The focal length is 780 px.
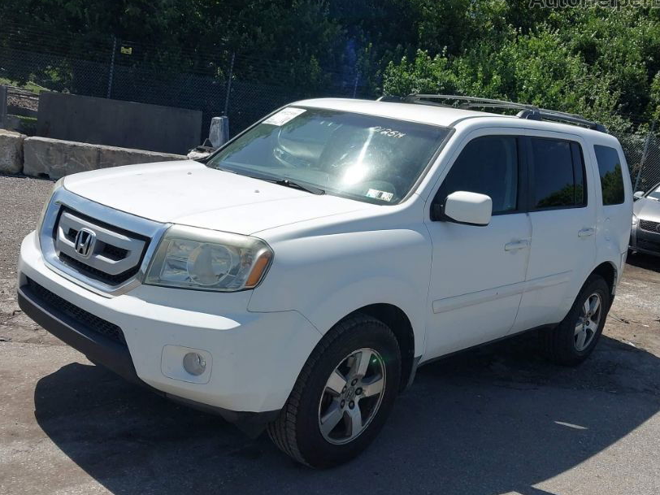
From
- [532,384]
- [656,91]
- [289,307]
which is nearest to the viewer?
[289,307]

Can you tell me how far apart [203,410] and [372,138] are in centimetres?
208

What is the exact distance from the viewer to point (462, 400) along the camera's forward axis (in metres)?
5.34

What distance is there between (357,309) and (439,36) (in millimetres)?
21665

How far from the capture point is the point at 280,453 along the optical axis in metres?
4.18

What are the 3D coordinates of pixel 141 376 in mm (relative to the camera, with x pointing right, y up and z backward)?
(-852, -584, -3534)

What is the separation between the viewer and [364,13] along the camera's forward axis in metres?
22.8

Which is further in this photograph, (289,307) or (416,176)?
(416,176)

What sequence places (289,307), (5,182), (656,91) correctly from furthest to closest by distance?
(656,91)
(5,182)
(289,307)

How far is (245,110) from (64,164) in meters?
7.44

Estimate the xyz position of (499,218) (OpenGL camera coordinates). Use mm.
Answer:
(1067, 184, -4888)

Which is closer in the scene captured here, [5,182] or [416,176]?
[416,176]

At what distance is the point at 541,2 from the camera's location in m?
29.0

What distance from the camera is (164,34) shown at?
2045cm

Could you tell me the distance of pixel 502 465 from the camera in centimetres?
437

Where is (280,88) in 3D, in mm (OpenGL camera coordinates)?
(-1181, 3835, -18935)

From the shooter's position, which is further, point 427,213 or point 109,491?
point 427,213

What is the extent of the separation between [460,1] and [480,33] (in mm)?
1378

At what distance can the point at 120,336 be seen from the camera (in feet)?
12.0

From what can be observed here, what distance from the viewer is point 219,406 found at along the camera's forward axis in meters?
3.51

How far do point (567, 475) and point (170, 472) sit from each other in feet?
7.20

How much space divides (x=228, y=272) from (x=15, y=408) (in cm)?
172

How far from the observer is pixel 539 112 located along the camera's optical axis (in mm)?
5894
